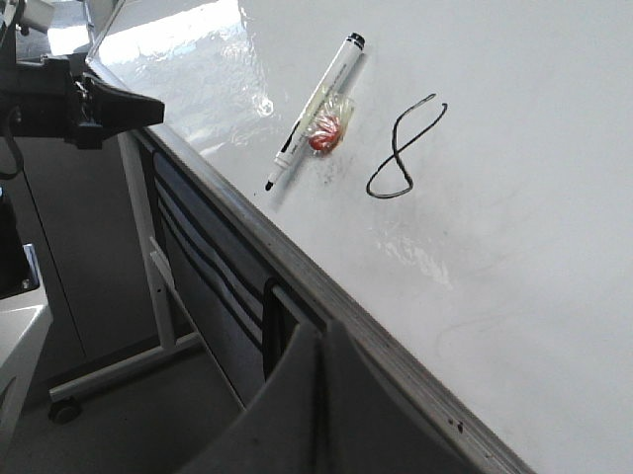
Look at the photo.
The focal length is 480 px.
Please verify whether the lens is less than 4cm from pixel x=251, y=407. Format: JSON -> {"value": false}
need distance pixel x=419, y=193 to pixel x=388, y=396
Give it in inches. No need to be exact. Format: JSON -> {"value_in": 10}
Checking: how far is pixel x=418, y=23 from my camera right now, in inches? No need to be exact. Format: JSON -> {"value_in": 14}
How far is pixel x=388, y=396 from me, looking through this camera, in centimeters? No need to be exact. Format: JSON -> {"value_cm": 8}
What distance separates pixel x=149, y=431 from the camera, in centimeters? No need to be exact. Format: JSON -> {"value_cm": 124}
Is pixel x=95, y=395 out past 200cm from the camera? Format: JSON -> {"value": false}
